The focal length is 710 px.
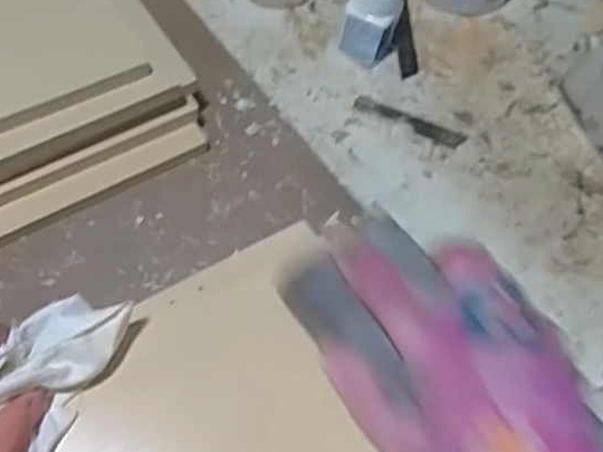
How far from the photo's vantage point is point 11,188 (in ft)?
1.504

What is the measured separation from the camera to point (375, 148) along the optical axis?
1.855 feet

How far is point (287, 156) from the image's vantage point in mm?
533

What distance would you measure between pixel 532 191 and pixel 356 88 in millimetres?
158

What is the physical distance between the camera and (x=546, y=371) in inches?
12.38

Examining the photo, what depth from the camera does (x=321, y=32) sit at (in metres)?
0.619

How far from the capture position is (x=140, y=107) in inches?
19.05

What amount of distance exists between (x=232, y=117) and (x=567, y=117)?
0.904 feet

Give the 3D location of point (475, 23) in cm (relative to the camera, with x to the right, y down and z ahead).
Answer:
(15.3, -18.0, 64.5)

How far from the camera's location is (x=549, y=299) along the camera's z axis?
52.0 cm

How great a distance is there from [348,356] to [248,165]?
0.235 meters

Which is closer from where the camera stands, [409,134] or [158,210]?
[158,210]

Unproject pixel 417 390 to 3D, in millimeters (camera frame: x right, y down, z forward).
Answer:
(47, 68, 306)

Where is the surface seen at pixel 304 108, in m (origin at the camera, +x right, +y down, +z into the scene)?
(0.002, -0.095, 0.575)

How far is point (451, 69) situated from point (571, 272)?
195 millimetres

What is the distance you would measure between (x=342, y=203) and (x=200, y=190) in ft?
0.339

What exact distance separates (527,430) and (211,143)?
12.42 inches

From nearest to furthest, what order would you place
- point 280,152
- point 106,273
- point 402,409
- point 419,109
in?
point 402,409
point 106,273
point 280,152
point 419,109

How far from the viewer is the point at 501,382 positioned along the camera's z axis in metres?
0.300

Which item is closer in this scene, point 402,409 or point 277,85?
point 402,409

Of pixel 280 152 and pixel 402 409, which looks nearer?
pixel 402 409

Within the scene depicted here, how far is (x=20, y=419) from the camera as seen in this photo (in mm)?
297

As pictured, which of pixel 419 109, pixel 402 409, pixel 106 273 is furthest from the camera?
pixel 419 109
